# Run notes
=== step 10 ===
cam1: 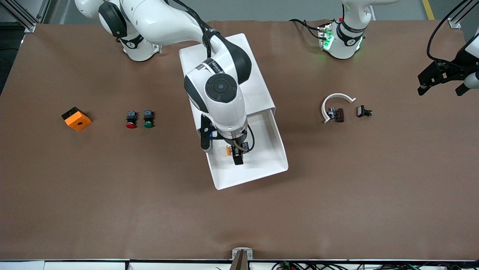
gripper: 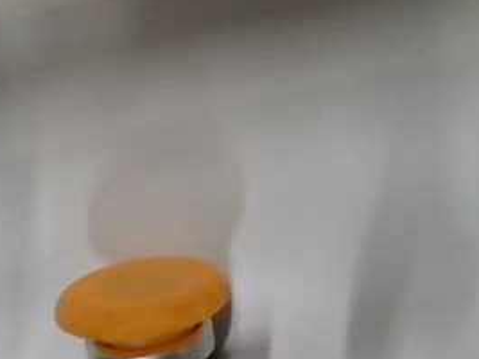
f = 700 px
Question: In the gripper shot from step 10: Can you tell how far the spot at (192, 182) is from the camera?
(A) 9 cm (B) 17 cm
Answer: B

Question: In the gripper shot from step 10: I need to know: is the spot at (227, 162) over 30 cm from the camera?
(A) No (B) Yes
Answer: A

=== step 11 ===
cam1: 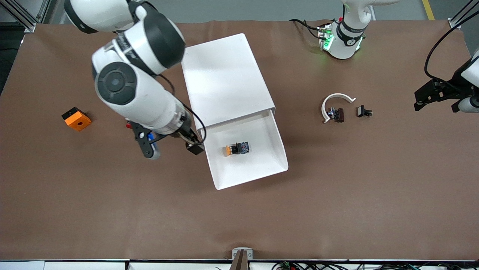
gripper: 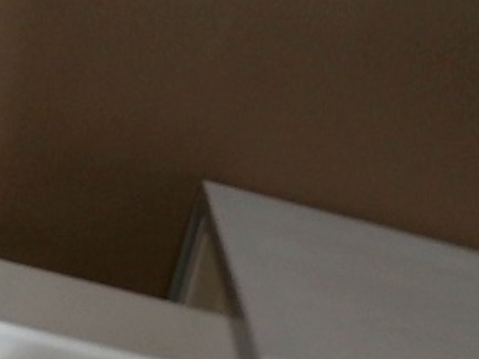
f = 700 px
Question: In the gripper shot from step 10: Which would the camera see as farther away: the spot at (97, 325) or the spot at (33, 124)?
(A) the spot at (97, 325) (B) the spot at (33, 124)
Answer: B

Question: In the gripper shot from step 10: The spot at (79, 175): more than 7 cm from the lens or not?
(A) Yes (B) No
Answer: A

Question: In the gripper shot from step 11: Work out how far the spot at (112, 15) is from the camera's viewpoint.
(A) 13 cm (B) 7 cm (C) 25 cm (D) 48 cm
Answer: D

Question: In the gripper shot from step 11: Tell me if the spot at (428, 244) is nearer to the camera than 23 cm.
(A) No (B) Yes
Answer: A

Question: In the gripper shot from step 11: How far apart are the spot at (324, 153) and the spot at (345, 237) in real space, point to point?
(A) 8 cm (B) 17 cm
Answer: A

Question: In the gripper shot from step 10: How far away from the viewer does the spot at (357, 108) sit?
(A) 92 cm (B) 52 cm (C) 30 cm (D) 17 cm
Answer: D

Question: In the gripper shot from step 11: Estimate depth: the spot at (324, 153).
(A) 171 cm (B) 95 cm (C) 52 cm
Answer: C

